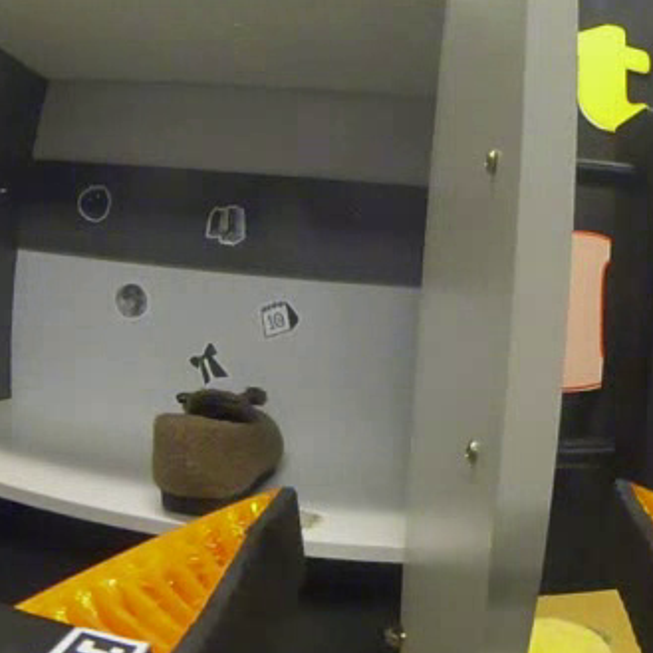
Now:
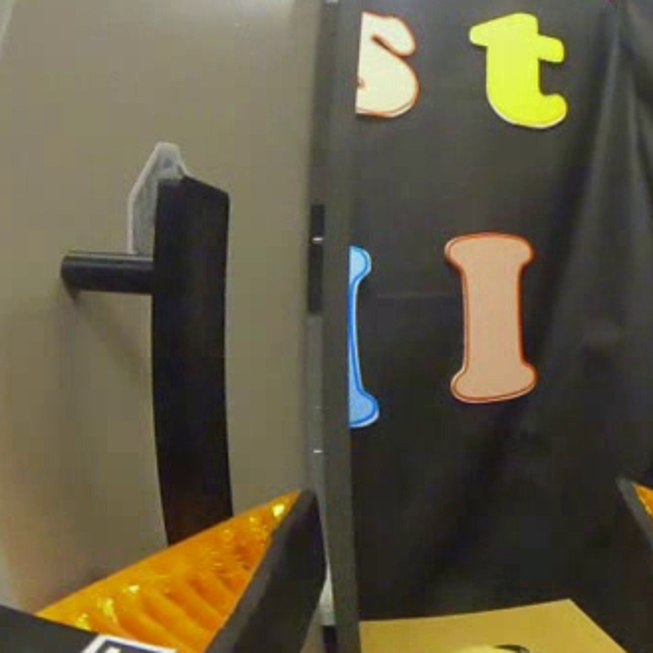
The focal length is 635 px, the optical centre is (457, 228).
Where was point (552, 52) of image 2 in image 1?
[639, 63]
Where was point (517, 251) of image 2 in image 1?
[600, 249]
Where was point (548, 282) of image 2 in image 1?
[632, 281]
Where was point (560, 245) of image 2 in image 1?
[645, 246]
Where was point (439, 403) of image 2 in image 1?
hidden
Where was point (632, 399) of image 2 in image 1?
out of view
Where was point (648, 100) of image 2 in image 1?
out of view
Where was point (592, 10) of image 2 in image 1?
out of view
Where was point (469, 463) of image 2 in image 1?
hidden
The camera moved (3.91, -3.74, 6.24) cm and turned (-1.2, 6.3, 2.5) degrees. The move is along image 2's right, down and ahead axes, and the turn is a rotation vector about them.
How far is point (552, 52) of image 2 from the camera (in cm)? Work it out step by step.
Same point in image 1: (639, 63)
Lens distortion: too large to triangulate
Depth by eye ≈ 132.7 cm
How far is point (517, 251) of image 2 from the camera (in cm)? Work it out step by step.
Same point in image 1: (600, 249)
Lens distortion: small
With the camera's turn undone = (600, 249) rotated by (1.2, -6.3, -2.5) degrees = (529, 231)
Disparity in y = 231 − 251 = -20 px
Pixels from centre = 231 − 228 = 3 px
Depth = (focal length × move down − pixels from centre × move ahead) / disparity = (635 × (-3.74) − 3 × 6.24) / (-20) = (-2374.9 − 18.72) / (-20) = -2393.62 / (-20) = 119.7 cm
